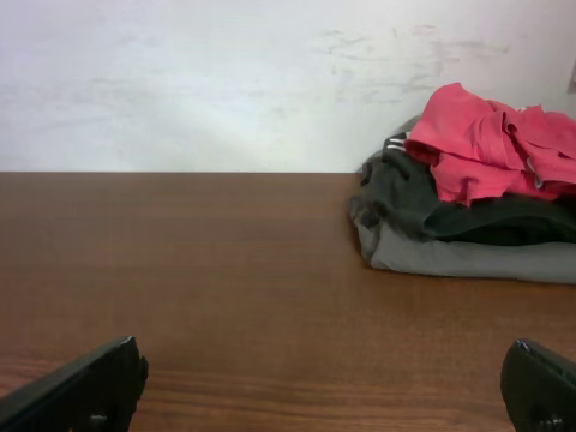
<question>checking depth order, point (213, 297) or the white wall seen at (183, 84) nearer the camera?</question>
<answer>point (213, 297)</answer>
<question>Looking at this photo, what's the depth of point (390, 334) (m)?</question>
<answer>0.325</answer>
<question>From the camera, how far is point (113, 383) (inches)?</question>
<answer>3.4</answer>
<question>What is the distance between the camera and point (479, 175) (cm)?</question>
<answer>36.7</answer>
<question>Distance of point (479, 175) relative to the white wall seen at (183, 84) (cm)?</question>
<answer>43.4</answer>
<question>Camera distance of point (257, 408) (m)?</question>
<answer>0.275</answer>
